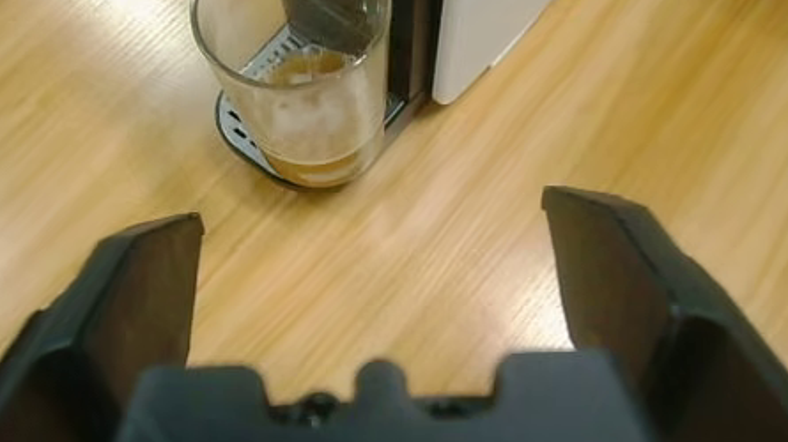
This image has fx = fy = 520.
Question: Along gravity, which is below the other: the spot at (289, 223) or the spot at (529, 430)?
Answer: the spot at (289, 223)

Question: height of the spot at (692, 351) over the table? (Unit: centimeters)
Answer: 17.4 cm

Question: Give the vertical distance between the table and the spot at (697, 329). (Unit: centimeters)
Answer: 17.7 cm

